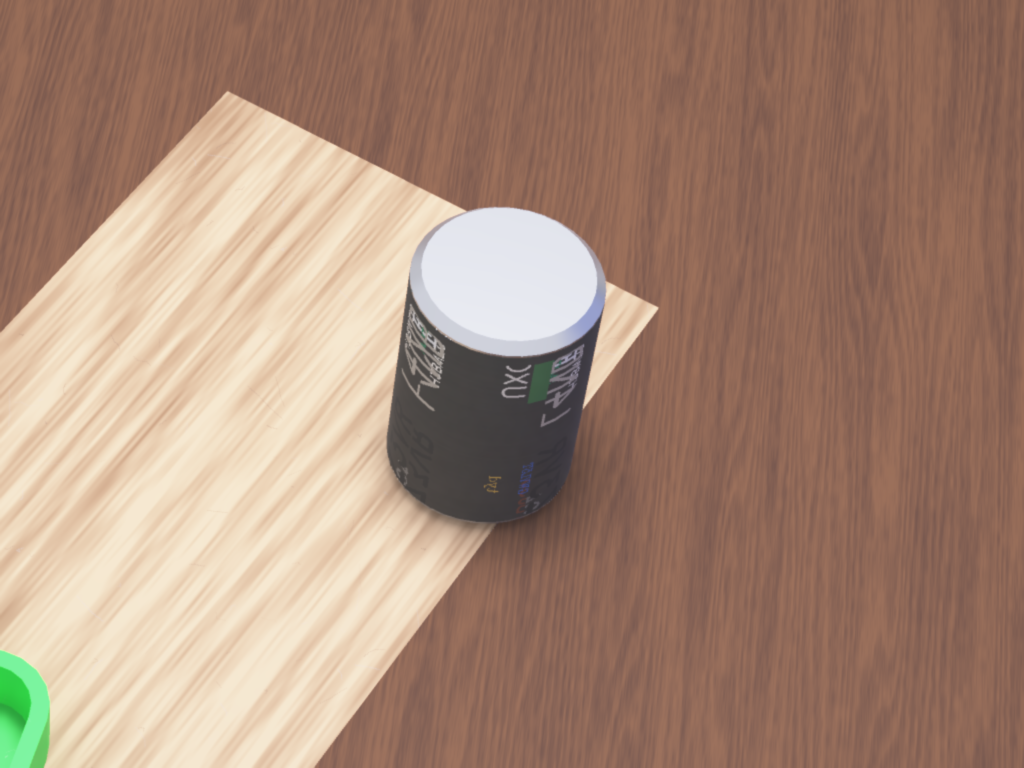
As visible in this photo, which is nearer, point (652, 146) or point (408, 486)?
point (408, 486)

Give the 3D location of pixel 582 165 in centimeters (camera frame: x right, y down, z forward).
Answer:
(3.0, -9.4, 140.4)

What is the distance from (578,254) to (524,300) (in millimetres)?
32

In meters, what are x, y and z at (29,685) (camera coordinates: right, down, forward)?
(-0.174, 0.109, 1.170)

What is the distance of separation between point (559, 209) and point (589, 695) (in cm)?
24.9

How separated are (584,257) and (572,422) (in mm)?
68

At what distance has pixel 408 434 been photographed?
125.2 cm

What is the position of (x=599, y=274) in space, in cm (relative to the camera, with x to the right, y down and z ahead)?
(3.3, -4.1, 121.8)

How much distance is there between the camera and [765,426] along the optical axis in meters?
1.32

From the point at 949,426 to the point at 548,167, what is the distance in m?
0.21

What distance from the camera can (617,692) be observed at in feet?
4.04

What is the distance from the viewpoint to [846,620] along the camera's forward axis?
4.148 ft

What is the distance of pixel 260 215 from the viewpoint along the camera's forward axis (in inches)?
53.68

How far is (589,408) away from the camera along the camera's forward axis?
1318 millimetres

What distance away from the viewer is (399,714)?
47.74 inches

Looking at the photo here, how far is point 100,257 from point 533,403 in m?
0.22

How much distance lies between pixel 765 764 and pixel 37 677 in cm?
27.2

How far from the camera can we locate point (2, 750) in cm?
117.9

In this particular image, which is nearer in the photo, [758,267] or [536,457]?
[536,457]

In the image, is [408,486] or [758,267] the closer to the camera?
[408,486]

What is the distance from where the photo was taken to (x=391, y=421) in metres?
1.27
